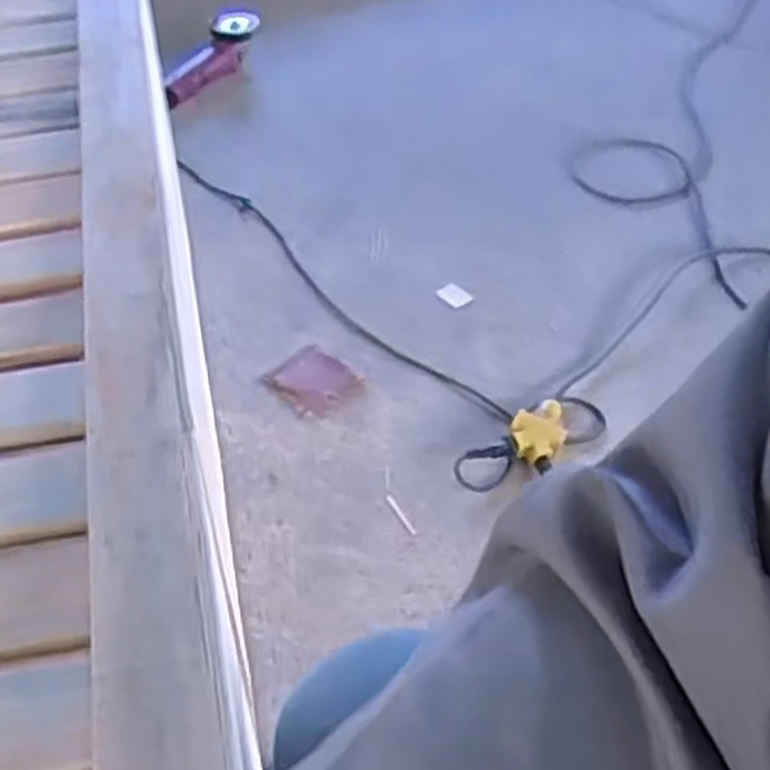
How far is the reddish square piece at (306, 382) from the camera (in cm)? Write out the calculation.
Edge pixels: (286, 359), (344, 407)
Actual span ≈ 10.4 cm
Span in pixels = √((344 − 286)² + (407 − 359)²) = 75 px
Focal length ≈ 970 px
Depth = focal length × actual span / span in pixels = 970 × 10.4 / 75 = 134.5 cm
